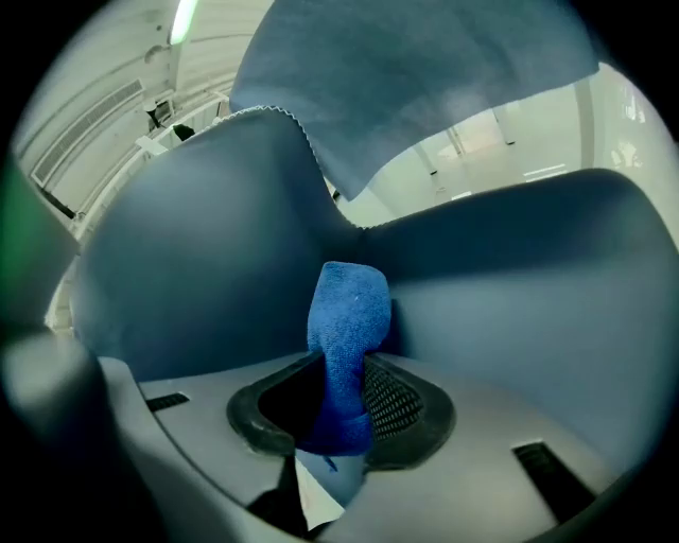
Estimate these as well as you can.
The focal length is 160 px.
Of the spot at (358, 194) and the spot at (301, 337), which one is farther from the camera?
The spot at (358, 194), I'd say.

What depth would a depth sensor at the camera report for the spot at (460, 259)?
Maybe 13.1 centimetres.

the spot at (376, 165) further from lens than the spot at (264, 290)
Yes

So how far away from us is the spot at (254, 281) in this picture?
Roughly 16.8 centimetres from the viewpoint.

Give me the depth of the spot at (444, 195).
Roughly 69.7 centimetres from the viewpoint.

